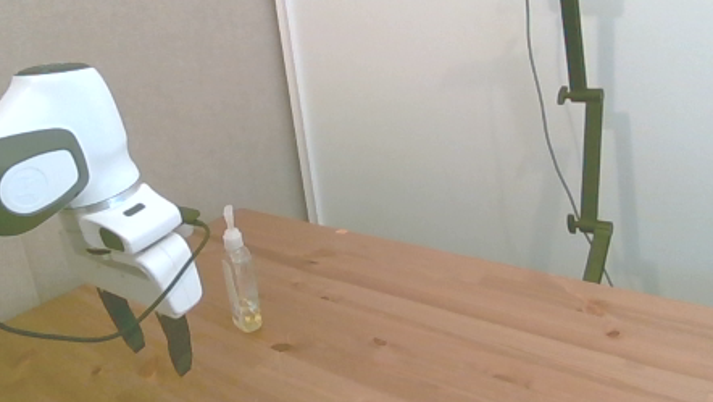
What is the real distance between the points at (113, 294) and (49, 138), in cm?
24.3
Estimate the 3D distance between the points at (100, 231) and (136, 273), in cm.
5.9
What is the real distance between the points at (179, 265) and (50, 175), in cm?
14.8
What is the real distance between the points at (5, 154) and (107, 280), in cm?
21.6
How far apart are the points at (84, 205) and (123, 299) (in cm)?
16.8
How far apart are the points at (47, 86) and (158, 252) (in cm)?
18.3
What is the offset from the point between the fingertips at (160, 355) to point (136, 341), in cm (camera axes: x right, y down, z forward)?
-3.4, -1.0, 2.1
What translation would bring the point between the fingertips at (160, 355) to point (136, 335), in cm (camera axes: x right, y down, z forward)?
-3.4, -1.8, 2.0
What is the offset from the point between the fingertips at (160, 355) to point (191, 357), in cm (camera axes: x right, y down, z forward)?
4.1, -0.8, -2.8
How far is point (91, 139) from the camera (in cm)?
60.0
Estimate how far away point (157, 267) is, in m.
0.60
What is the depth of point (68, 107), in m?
0.58
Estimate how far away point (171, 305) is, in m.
0.62
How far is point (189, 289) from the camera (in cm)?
62.8
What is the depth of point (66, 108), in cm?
58.3
